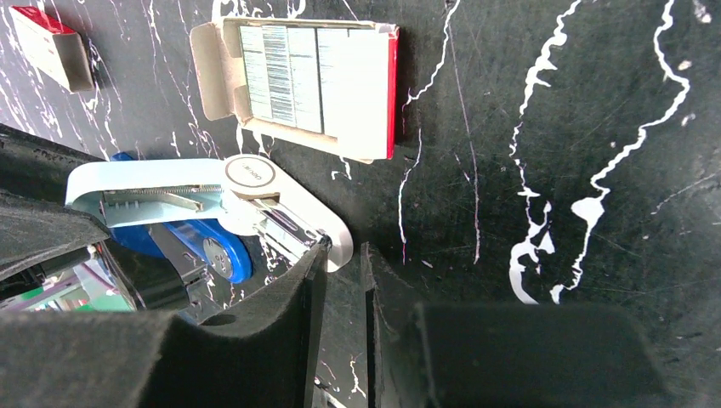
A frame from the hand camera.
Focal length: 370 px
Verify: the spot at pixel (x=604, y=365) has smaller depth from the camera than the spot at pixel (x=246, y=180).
yes

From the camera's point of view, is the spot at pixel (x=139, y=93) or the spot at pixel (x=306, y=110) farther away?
the spot at pixel (x=139, y=93)

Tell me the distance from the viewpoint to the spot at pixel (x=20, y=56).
33.5 cm

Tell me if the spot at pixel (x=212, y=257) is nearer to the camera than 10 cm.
no

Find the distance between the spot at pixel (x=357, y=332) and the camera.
18.2 cm

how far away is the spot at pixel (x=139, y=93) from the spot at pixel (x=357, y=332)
19.0 cm

